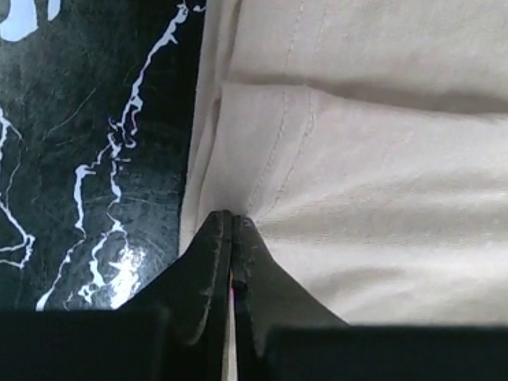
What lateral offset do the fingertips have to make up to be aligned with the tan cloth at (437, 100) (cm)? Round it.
The side offset from the fingertips to the tan cloth works out to 6 cm right.

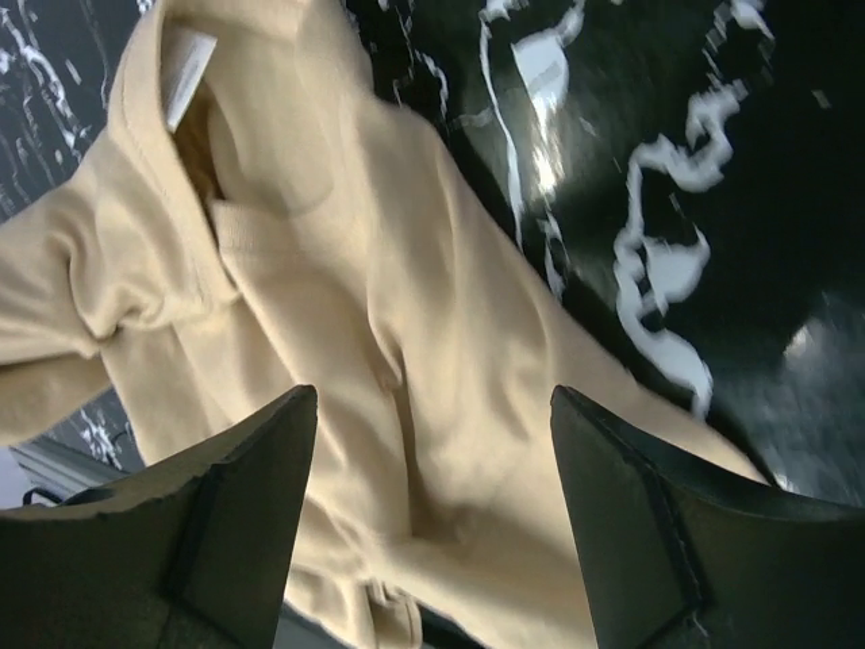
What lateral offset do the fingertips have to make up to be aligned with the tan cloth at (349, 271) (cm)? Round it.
The side offset from the fingertips to the tan cloth works out to 3 cm left.

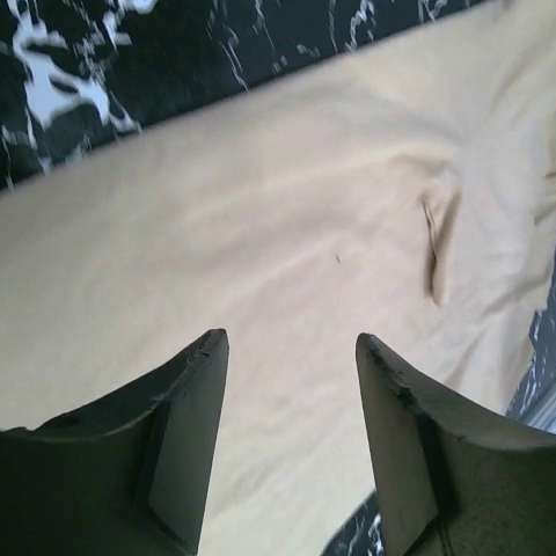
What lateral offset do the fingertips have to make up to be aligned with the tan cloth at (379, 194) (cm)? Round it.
The side offset from the fingertips to the tan cloth works out to 5 cm right.

